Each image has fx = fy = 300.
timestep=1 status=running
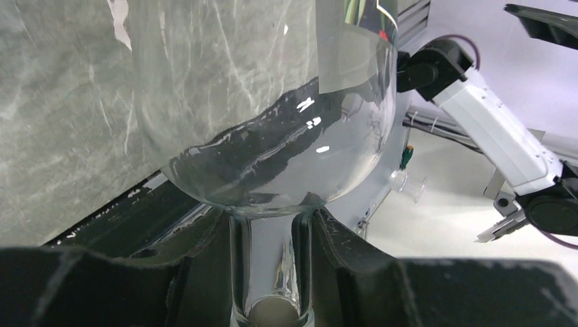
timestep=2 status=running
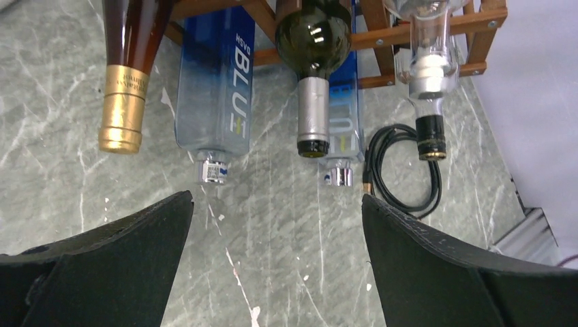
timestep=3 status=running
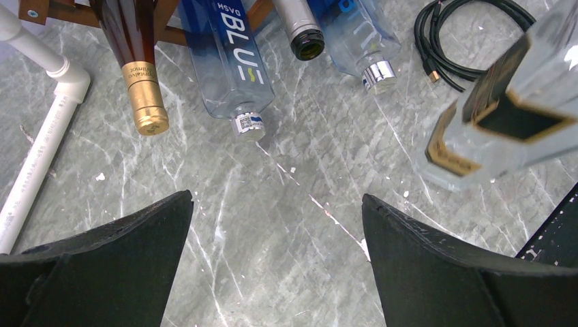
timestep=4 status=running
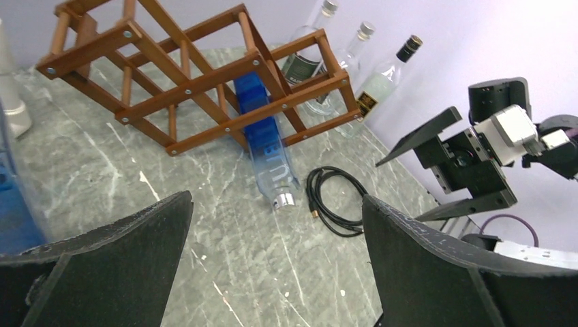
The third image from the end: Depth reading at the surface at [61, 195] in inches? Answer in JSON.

{"answer_in": 12.0}

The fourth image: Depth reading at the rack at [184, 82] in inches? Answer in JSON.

{"answer_in": 16.0}

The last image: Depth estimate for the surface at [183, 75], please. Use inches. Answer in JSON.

{"answer_in": 15.7}

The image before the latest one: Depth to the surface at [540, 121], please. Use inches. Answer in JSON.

{"answer_in": 6.8}

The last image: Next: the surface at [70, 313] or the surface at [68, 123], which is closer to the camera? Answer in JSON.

{"answer": "surface at [70, 313]"}

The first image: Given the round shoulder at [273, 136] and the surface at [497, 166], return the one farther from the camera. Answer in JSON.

{"answer": "surface at [497, 166]"}

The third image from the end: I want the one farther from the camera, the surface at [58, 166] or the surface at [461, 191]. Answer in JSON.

{"answer": "surface at [461, 191]"}

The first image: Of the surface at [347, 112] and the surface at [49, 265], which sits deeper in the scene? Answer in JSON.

{"answer": "surface at [347, 112]"}

